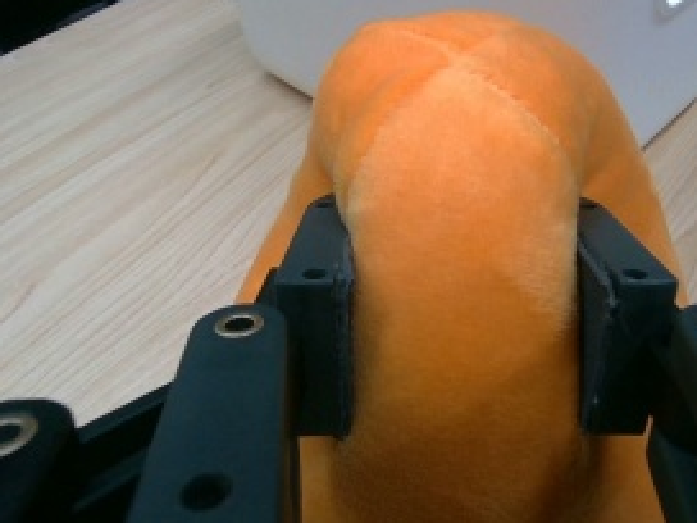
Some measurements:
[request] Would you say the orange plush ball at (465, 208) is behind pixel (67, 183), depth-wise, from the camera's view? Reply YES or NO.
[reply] NO
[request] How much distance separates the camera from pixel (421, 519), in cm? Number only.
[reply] 8.6
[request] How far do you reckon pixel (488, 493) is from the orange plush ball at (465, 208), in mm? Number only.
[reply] 44
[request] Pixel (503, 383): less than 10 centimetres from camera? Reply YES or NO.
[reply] YES
